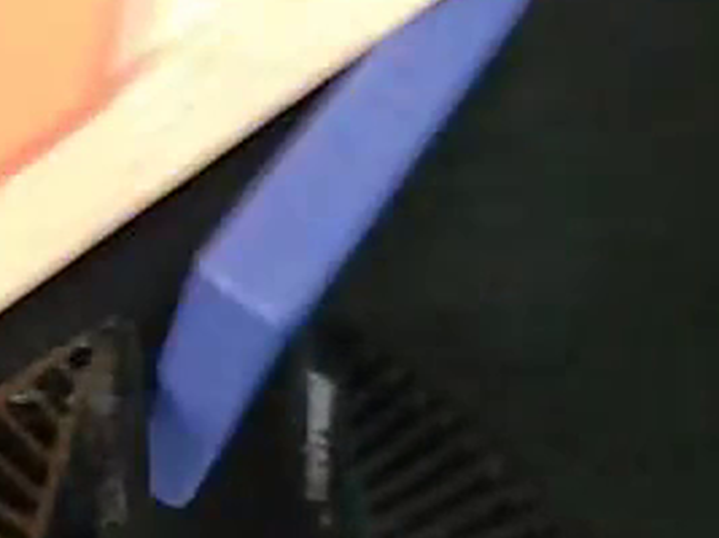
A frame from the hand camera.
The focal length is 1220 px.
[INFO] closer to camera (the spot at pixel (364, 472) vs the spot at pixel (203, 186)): The spot at pixel (364, 472)
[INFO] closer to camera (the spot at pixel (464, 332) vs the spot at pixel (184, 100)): The spot at pixel (184, 100)
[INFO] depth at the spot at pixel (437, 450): 111 millimeters
